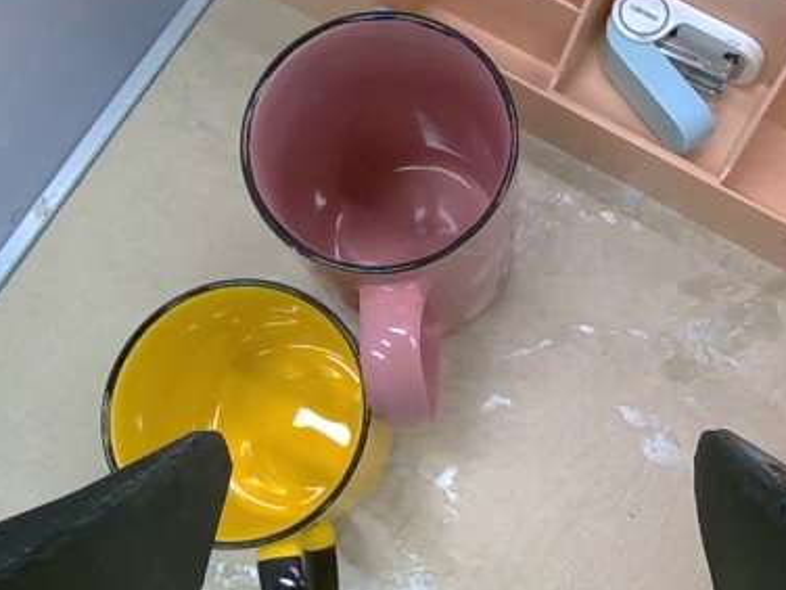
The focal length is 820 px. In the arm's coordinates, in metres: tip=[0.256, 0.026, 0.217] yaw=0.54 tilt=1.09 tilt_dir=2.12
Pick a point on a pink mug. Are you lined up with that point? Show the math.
Pink mug: at (379, 126)
Where the gripper would land, going straight down: (479, 494)
Error right in the image ≈ -0.039 m
Error up in the image ≈ 0.137 m
Image right, in the arm's axes = (cos(yaw), sin(yaw)) = (cos(0.54), sin(0.54)) = (0.858, 0.514)
Image up, in the arm's axes = (-sin(yaw), cos(yaw)) = (-0.514, 0.858)
Move = error right · image right + error up · image up = -0.039 · (0.858, 0.514) + 0.137 · (-0.514, 0.858) = (-0.104, 0.098) m
Target = tip + move = (0.256, 0.026) + (-0.104, 0.098) = (0.152, 0.124) m
Length of the move = √((-0.104)² + 0.098²) = 0.143 m
Lined up (within 0.02 m)? 0.143 ≥ 0.02, so no
